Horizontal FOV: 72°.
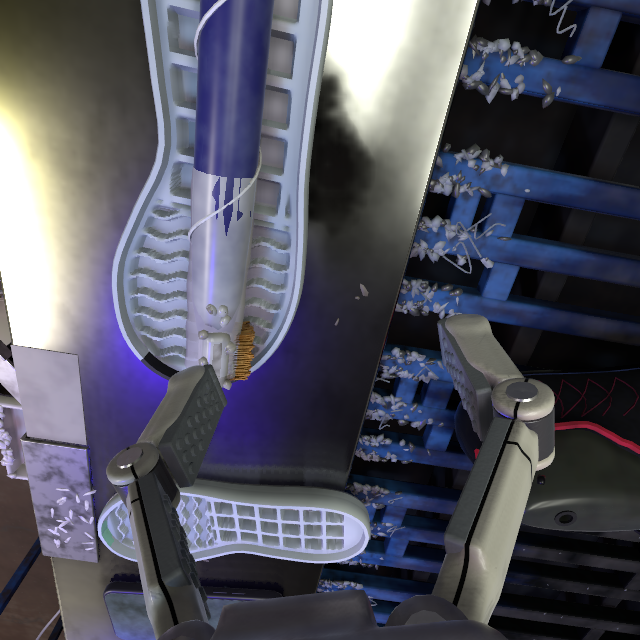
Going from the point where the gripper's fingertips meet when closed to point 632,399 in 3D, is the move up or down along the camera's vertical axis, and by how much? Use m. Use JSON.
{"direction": "down", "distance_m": 0.030}

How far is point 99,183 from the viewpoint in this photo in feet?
0.74

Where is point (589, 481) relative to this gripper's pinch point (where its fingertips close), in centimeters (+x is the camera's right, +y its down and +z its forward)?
(13.9, 6.7, 10.2)

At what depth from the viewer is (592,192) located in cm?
24.5

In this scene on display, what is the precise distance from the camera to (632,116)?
24.1 centimetres

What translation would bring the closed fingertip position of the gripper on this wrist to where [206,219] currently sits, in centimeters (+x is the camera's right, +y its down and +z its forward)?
(-5.1, -6.0, 6.2)

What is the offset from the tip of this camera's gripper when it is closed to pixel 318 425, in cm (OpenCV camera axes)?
(-0.3, 5.4, 16.8)

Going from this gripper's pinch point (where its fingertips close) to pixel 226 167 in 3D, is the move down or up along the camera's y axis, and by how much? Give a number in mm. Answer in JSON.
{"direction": "up", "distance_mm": 79}

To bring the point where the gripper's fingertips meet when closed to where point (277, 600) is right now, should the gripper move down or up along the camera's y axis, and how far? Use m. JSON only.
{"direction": "down", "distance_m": 0.021}

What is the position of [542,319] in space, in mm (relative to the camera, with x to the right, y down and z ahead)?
(142, 0, 282)

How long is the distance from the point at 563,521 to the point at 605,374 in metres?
0.10

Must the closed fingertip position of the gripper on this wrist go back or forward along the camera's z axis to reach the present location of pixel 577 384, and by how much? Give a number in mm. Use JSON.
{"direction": "forward", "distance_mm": 146}

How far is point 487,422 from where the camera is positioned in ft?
0.33

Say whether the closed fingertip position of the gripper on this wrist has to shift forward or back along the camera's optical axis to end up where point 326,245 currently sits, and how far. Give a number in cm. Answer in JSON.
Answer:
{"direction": "forward", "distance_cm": 11.0}

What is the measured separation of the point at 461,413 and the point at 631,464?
9.2 centimetres

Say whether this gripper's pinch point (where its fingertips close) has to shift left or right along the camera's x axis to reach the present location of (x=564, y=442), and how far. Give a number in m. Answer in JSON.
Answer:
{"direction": "right", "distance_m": 0.135}

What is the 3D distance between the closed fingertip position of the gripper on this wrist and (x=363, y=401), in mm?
164

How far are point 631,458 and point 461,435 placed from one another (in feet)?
0.30

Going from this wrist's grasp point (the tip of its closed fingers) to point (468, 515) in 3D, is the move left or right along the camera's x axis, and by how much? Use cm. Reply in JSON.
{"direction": "right", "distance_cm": 2.2}

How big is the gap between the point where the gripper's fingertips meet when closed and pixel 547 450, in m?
0.06
